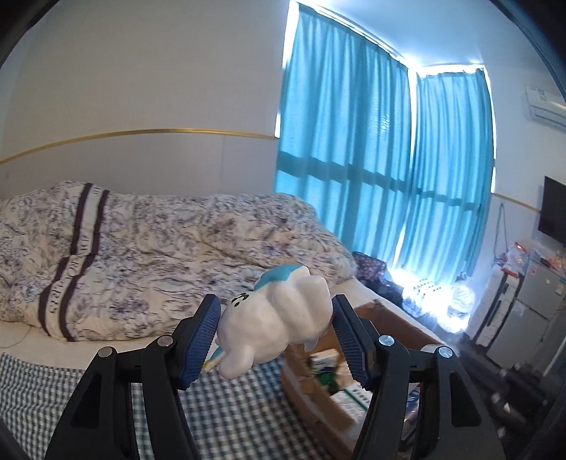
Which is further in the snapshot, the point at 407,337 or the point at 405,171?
the point at 405,171

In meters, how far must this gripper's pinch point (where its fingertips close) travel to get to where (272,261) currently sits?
0.552

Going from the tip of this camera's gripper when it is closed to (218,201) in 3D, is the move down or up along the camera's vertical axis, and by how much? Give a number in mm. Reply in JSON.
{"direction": "up", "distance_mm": 206}

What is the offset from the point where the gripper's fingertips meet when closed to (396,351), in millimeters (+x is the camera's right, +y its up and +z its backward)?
(47, -7, 64)

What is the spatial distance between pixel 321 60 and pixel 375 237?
1.715 meters

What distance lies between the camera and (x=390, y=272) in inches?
83.27

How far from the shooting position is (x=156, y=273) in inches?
22.95

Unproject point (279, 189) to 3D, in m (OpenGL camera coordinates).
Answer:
(0.030, 0.365, -1.452)

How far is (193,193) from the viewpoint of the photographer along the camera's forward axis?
3.780 ft

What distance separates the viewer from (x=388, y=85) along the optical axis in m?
1.489

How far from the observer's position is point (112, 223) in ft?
2.303

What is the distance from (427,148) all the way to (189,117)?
88.14 inches

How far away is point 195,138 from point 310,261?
92.0cm

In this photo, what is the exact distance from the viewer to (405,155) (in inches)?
71.88

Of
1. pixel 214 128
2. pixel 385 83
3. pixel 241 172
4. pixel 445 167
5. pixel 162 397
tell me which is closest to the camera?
pixel 162 397

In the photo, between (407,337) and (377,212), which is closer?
(407,337)

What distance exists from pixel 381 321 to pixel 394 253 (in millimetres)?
2146

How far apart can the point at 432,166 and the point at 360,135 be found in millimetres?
938

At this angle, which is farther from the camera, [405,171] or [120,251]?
[405,171]

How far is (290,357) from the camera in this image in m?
0.299

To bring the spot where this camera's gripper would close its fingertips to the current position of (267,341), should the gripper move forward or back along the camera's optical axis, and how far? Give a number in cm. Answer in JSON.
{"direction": "back", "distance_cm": 3.8}

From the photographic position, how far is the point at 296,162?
141.8 centimetres

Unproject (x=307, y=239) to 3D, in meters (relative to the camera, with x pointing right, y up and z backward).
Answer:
(0.116, 0.012, -0.779)

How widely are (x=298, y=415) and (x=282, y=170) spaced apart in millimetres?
1363

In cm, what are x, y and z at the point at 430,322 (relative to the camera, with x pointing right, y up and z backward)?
(131.2, -66.9, -140.4)

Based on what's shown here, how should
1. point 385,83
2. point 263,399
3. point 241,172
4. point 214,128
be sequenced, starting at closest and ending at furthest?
point 263,399 < point 214,128 < point 241,172 < point 385,83

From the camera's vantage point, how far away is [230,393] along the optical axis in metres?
0.341
